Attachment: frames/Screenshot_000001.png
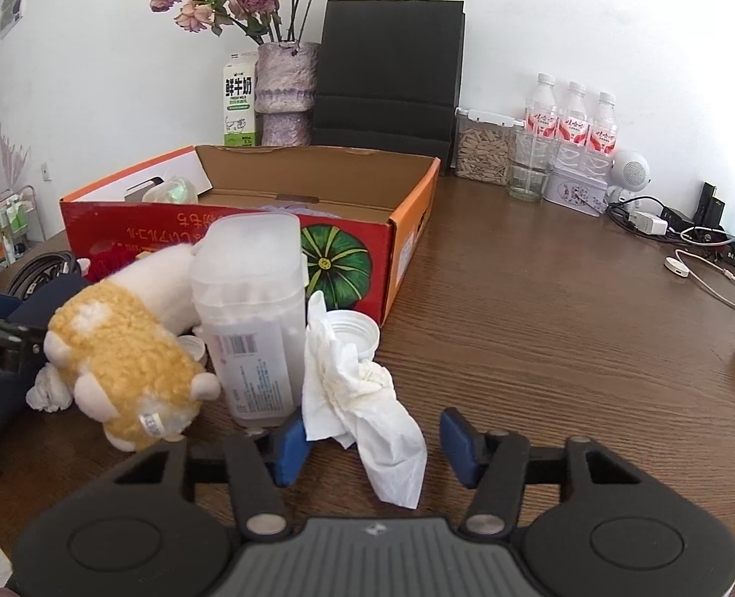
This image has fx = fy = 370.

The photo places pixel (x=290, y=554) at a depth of 4.5 cm.
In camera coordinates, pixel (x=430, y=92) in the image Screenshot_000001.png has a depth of 55.4 cm.
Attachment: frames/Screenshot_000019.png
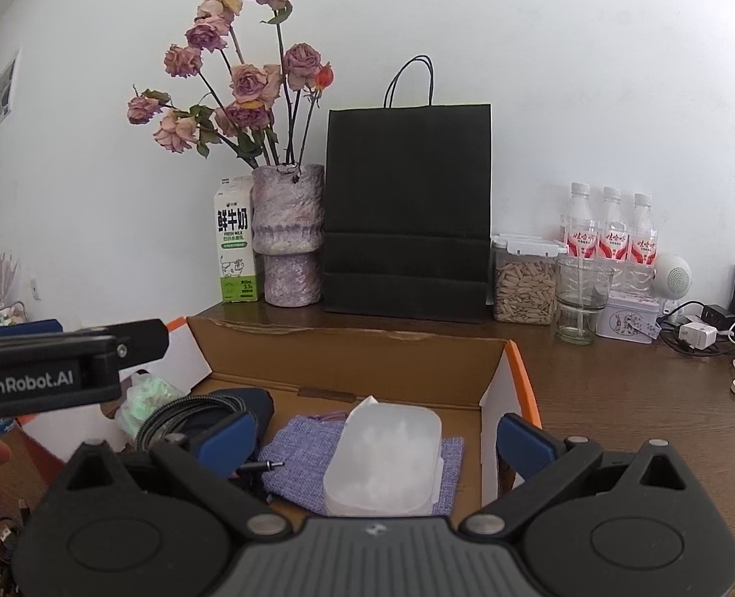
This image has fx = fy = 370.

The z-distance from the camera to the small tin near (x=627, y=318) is 45.6 cm.
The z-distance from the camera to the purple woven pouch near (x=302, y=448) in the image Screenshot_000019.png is 25.8 cm.
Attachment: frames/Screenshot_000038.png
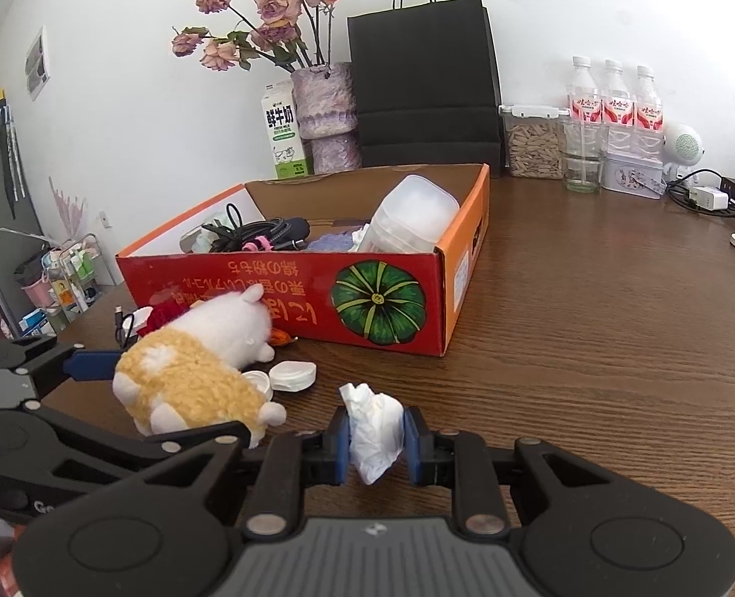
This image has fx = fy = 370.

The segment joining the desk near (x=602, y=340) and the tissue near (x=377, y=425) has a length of 17.4 cm.
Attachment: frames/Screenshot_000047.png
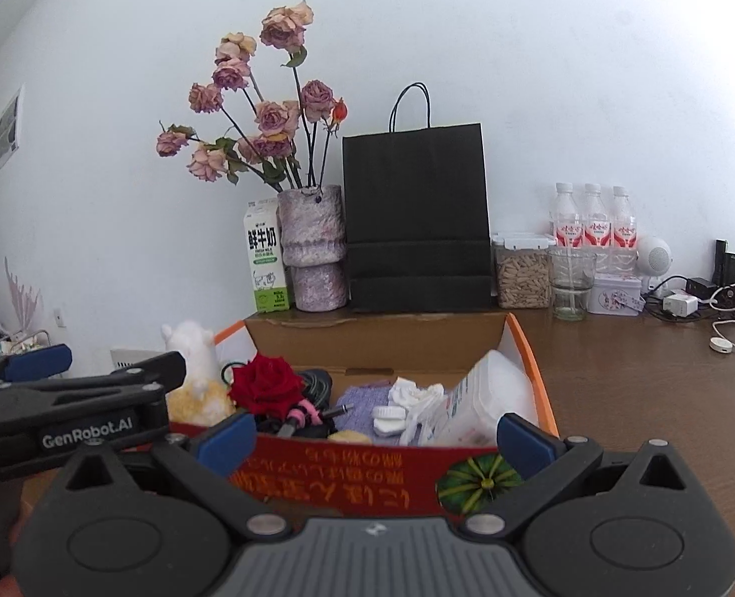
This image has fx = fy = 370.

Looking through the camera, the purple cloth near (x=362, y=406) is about 34.7 cm away.
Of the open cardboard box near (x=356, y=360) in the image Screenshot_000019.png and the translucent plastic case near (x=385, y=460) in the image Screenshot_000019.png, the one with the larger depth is the open cardboard box.
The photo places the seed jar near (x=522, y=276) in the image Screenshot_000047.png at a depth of 60.8 cm.
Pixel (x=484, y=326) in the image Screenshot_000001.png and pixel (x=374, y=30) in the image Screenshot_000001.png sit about 57.5 cm from each other.
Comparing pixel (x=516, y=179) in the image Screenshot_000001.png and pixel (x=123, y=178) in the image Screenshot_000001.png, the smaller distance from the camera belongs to pixel (x=123, y=178) in the image Screenshot_000001.png.
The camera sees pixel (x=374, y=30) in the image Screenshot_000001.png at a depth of 53.2 cm.
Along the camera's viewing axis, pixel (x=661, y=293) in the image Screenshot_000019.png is 50.1 cm out.
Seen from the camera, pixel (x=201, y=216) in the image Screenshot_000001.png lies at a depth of 22.1 cm.
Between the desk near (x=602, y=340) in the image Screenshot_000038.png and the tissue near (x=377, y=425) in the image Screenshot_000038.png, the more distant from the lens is the desk.
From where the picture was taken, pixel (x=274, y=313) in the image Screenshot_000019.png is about 60.9 cm away.
